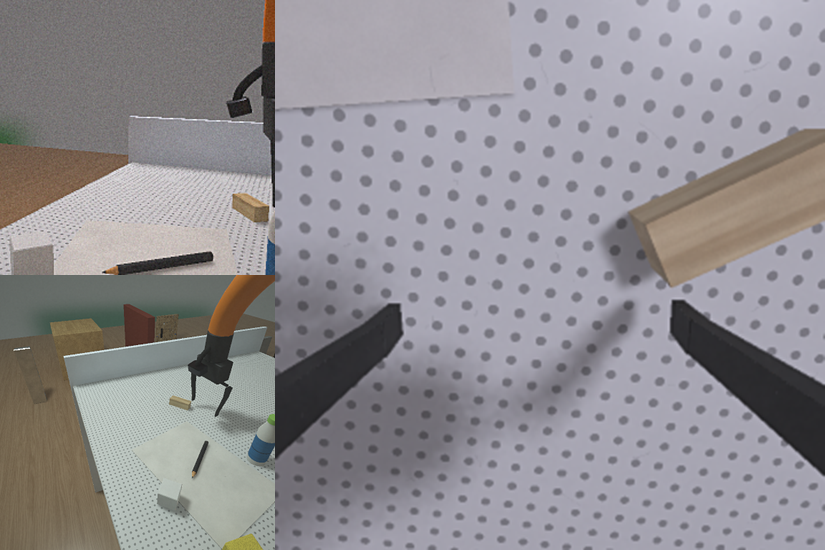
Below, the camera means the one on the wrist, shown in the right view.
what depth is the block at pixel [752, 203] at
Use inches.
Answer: 6.4 in
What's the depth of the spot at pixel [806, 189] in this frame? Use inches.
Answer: 6.3 in
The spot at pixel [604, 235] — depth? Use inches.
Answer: 7.5 in
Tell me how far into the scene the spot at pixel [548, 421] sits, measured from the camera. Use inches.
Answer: 8.6 in
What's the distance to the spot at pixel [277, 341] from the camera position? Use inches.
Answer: 7.7 in
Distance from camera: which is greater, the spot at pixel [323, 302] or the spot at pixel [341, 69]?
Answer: The spot at pixel [323, 302]
